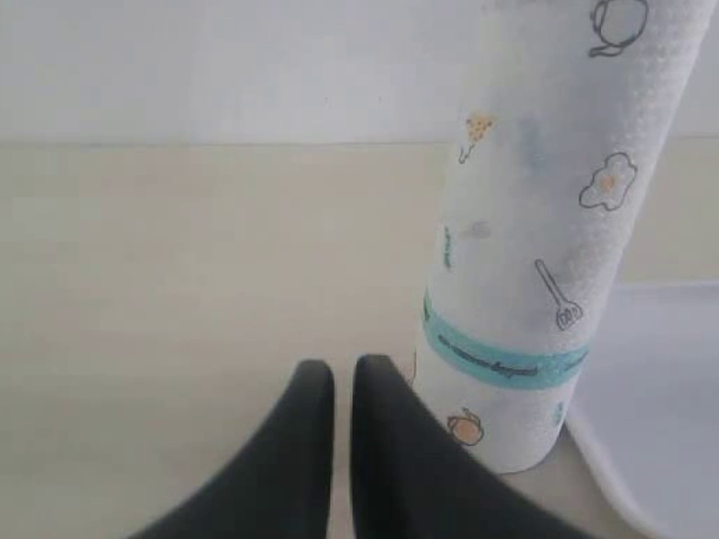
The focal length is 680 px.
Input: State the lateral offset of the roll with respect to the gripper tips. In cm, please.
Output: 7.9 centimetres to the right
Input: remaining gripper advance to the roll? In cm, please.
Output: ~14.9 centimetres
